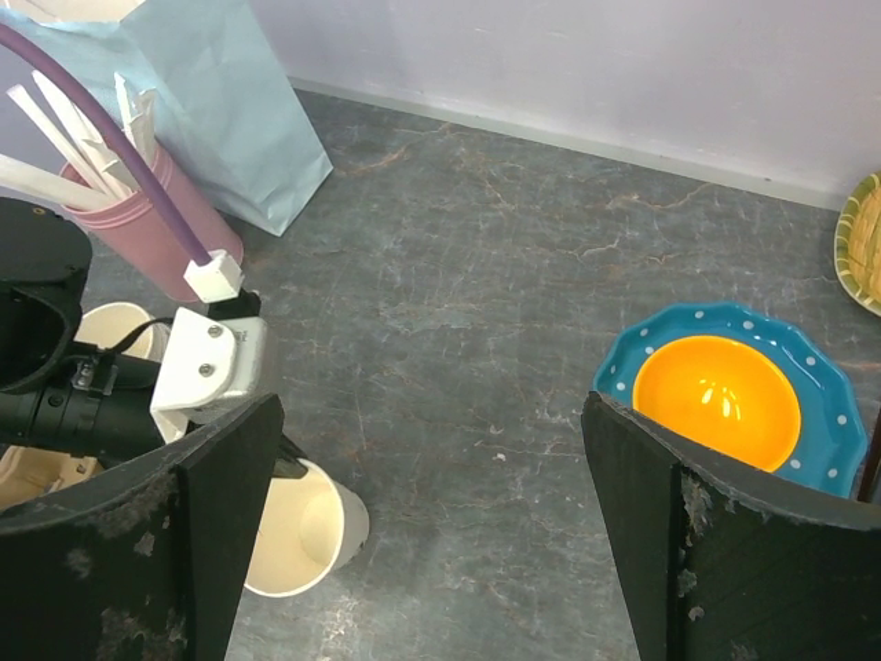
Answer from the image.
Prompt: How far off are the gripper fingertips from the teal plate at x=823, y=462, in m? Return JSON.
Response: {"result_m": 0.399}

